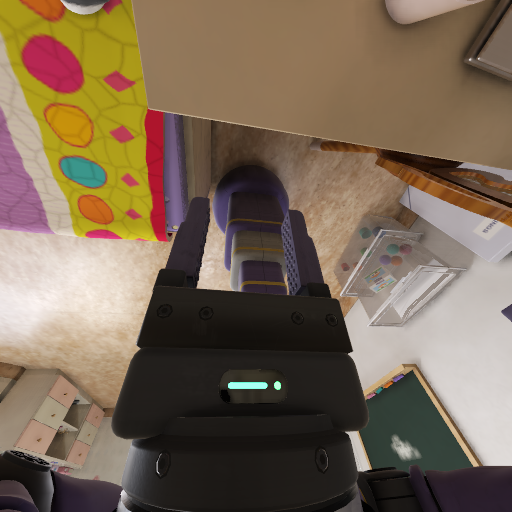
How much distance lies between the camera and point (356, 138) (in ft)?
1.00

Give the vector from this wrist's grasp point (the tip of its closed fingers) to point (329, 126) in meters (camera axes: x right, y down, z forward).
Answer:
(0.114, -0.164, 0.164)

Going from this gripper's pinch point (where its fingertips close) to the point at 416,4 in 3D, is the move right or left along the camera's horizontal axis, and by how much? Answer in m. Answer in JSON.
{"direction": "right", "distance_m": 0.162}

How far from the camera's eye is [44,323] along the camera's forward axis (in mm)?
1834

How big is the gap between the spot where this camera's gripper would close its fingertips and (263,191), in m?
0.90

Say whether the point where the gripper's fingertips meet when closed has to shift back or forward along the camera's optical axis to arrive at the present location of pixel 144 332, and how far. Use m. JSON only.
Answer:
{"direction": "back", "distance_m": 0.069}

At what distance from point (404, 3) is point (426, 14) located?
0.082 ft

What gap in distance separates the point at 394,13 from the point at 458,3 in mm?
76

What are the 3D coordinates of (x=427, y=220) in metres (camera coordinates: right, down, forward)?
(0.950, -0.197, 1.092)

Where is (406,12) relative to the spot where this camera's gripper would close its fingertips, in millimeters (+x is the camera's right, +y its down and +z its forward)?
(164, -229, 80)

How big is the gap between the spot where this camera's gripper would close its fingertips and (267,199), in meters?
0.85

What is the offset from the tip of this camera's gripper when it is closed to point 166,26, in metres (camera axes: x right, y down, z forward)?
(-0.095, -0.229, 0.092)

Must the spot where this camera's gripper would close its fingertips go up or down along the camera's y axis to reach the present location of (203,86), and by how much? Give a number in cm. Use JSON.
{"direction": "up", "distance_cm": 19.1}

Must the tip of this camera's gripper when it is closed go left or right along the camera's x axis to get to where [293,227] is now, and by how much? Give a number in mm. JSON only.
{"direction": "right", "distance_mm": 27}

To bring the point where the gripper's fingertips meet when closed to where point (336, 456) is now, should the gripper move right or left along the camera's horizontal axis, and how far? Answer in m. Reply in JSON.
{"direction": "right", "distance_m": 0.023}

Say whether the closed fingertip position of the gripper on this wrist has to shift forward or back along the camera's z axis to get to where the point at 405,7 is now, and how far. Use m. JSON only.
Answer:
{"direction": "forward", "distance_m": 0.076}

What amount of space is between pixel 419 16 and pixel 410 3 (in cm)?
1.9

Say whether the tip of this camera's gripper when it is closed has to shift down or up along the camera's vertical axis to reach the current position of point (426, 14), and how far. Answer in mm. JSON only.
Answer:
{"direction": "up", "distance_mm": 216}

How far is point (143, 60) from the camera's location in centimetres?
23.5

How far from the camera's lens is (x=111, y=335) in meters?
2.04
